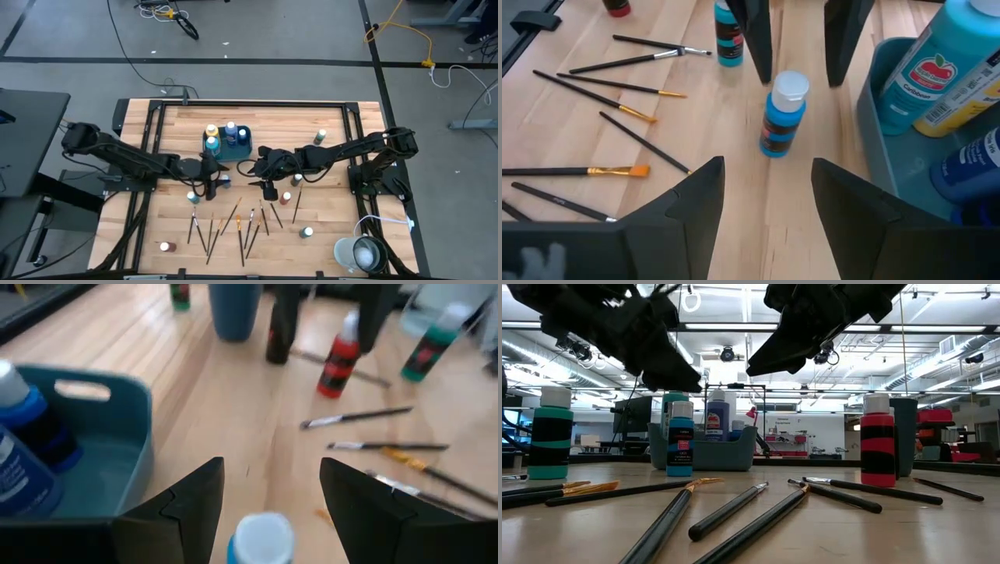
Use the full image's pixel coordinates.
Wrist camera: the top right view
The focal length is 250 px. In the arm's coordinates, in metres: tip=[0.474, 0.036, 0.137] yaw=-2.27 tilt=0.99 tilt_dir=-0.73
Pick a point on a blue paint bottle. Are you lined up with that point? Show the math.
Blue paint bottle: at (783, 117)
Going straight down, the gripper lands at: (753, 254)
Gap right in the image ~ 0.019 m
Gap up in the image ~ 0.086 m
Image right, in the arm's axes = (cos(yaw), sin(yaw)) = (cos(-2.27), sin(-2.27)) = (-0.644, -0.765)
Image up, in the arm's axes = (-sin(yaw), cos(yaw)) = (0.765, -0.644)
Move = gap right * image right + gap up * image up = 0.019 * (-0.644, -0.765) + 0.086 * (0.765, -0.644) = (0.054, -0.070) m
Goal = tip + move = (0.474, 0.036) + (0.054, -0.070) = (0.528, -0.034) m
Length of the move = sqrt(0.054**2 + (-0.070)**2) = 0.088 m
Lined up (within 0.02 m)? 0.088 >= 0.02, so no
